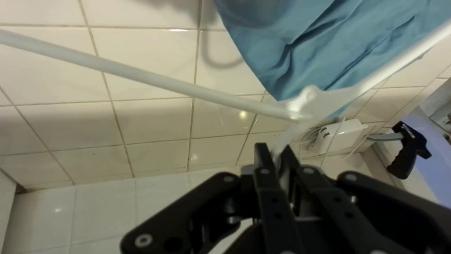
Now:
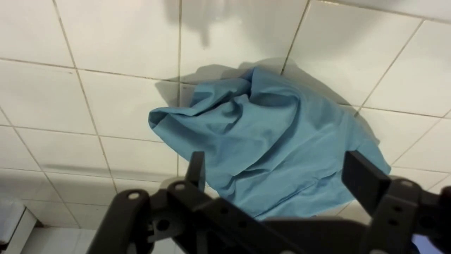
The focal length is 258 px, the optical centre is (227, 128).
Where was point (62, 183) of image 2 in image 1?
[44, 121]
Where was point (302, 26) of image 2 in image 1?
out of view
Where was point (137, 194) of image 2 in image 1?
on the gripper
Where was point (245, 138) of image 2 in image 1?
out of view
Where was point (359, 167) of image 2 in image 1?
on the gripper
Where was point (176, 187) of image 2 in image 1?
on the gripper
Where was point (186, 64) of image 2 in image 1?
out of view
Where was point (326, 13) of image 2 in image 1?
out of view
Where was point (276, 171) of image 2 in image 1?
[346, 24]
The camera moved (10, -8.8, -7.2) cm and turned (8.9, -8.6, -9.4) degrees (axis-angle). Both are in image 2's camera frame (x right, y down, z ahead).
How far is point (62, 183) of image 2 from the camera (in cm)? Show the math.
Match in image 1: (44, 121)
Lens distortion: small
Corrected for the turn = (44, 121) rotated by (-8.9, 8.6, 9.4) degrees = (97, 136)
Parallax in y = 136 - 183 = -47 px
Pixels from centre = 136 - 128 = 8 px
Depth = (focal length * move down - pixels from centre * move ahead) / parallax = (258 * (-8.8) - 8 * (-7.2)) / (-47) = (-2270.4 - (-57.6)) / (-47) = -2212.8 / (-47) = 47.1 cm
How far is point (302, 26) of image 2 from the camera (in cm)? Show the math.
Match in image 1: out of view, so can't triangulate
Depth: about 24.5 cm
